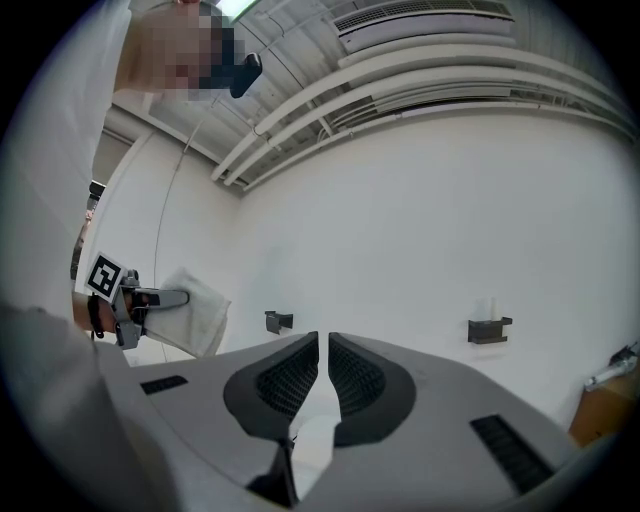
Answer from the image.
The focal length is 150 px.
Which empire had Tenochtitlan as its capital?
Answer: Tenochtitlan was the capital of the Aztec Empire.
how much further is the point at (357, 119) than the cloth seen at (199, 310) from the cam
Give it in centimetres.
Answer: 86.2 cm
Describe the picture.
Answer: A fisheye view past a grey gripper with black textured fingertips shows a white-walled room with exposed ceiling pipes, and a person at the left whose hand-held gripper is holding a pale cloth.
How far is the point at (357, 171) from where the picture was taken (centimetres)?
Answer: 107.5 cm
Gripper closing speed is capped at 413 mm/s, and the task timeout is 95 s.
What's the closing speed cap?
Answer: 413 mm/s
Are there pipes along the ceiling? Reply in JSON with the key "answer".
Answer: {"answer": "yes"}
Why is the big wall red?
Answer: The big wall is white, not red.
